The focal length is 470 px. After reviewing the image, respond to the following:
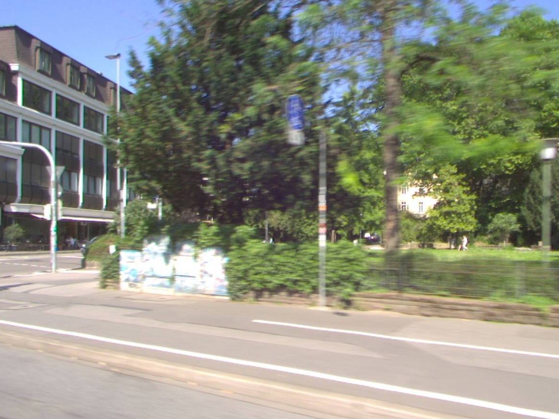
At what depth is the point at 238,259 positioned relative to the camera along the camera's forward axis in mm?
10539

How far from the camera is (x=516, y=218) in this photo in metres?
58.5

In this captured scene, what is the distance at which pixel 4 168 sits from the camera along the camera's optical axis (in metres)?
38.5

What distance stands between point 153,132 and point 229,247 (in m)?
2.92

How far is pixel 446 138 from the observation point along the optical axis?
24.9ft

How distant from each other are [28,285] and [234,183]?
7871mm

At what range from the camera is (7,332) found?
23.9 ft

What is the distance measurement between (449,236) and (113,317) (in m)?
56.4

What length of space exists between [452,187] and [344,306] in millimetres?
52916

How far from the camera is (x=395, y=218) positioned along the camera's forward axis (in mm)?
9699

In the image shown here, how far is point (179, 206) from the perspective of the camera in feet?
41.8

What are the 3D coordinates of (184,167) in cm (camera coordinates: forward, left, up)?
(1048, 208, 89)

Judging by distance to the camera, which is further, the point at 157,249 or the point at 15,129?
the point at 15,129

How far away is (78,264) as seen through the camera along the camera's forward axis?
24.8 meters

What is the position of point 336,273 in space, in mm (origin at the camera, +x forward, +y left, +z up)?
(9193, -1122, -1215)

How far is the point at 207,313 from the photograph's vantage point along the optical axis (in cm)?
862

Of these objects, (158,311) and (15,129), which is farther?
(15,129)

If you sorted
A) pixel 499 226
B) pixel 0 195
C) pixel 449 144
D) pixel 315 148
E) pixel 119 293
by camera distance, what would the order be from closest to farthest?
pixel 449 144 < pixel 315 148 < pixel 119 293 < pixel 0 195 < pixel 499 226

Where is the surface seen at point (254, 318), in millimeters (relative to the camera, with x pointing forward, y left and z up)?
(8118, 433, -1824)

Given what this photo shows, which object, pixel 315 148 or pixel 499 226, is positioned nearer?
pixel 315 148

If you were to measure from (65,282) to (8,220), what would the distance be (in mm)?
35115

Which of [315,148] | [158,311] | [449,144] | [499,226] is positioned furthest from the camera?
[499,226]

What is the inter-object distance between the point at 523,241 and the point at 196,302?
6332cm
